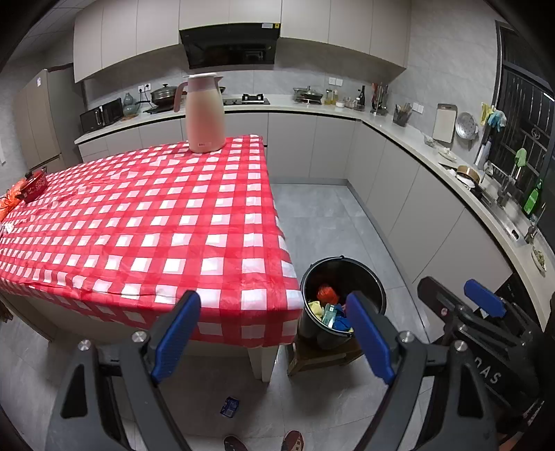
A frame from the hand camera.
A string stretched from the red checked cloth at pixel (146, 215) to the small blue wrapper at pixel (230, 406) would measure 919 mm.
Looking at the small blue wrapper at pixel (230, 406) and the red checked cloth at pixel (146, 215), the camera sits closer to the red checked cloth.
The pink thermos jug at pixel (203, 113) lies at roughly 531 mm from the camera.
The distance between the camera and the black bucket at pixel (342, 274) comes out to 625 mm.
The distance from the camera to the surface at (171, 198) is 439 mm.
Depth-wise, the surface at (237, 83) exceeds the surface at (258, 345) by 1515 mm.
Measured from the camera, the surface at (378, 337) is 77 mm away.
